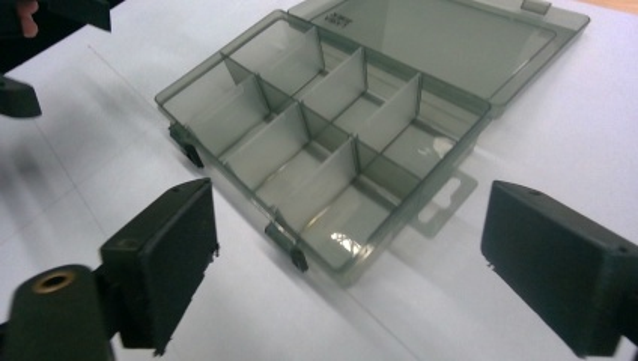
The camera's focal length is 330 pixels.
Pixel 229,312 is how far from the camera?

about 19.5 centimeters

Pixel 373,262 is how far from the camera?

about 19.2 centimeters

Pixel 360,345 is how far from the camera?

about 17.2 centimeters

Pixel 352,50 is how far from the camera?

about 24.2 centimeters

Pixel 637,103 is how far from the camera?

about 21.3 centimeters

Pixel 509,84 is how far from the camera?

about 24.0 centimeters

